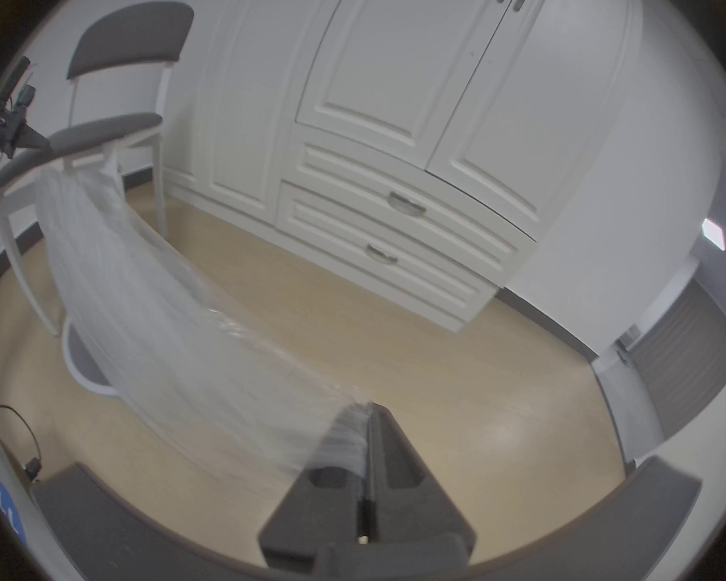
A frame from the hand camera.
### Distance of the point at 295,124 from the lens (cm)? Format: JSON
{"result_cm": 49.7}

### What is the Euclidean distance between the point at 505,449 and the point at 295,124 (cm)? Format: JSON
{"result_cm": 114.7}

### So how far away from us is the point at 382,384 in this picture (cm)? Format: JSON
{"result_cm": 51.5}

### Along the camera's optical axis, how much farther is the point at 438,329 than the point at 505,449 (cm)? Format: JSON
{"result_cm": 30.7}

